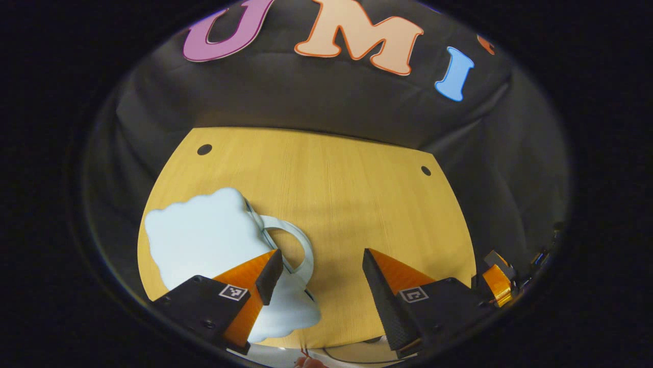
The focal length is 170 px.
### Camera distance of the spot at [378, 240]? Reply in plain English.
Its depth is about 36.7 cm.

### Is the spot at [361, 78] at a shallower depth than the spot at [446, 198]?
Yes

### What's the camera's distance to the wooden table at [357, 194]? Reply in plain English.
Somewhere near 43.6 cm.

